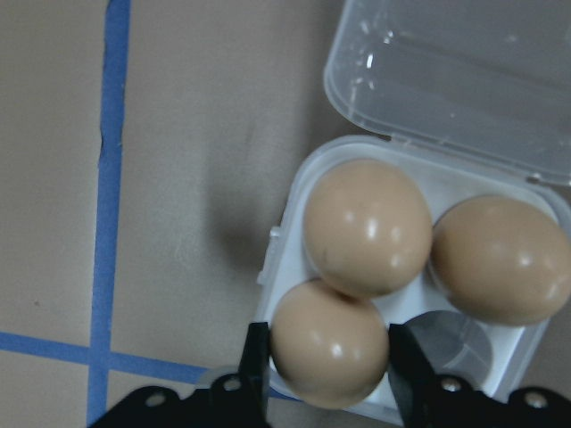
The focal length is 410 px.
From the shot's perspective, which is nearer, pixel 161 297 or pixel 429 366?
pixel 429 366

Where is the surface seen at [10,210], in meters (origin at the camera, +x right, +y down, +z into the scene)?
(-0.127, -0.002, 0.187)

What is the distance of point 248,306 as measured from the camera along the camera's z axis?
0.632 feet

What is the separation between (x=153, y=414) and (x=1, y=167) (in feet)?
0.476

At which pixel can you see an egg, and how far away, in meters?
[328,354], 0.127 meters

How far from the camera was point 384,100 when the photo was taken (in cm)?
16.8

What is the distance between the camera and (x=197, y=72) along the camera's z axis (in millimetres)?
171

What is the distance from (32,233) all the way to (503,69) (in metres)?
0.215

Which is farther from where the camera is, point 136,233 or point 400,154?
point 136,233

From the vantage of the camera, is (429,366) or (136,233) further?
(136,233)

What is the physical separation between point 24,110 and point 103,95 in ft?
0.117

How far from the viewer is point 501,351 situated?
0.162 meters

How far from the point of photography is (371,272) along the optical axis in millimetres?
118

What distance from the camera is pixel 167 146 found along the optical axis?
0.178 meters

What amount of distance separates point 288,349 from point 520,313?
0.071 metres

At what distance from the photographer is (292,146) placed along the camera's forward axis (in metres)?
0.175

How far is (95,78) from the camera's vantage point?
173 mm

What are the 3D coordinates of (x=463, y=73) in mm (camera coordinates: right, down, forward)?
(70, -56, 165)
